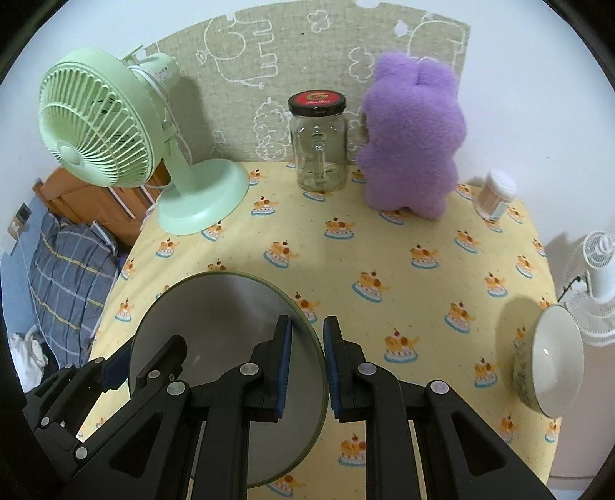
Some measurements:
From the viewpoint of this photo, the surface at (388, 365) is 21.5 centimeters away.
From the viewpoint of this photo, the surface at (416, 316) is 23.8 centimeters away.
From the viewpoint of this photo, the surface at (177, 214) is 32.9 centimeters away.
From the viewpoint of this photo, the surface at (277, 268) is 28.5 centimeters away.
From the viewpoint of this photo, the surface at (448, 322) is 22.9 centimeters away.
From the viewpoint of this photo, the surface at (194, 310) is 13.6 centimeters away.
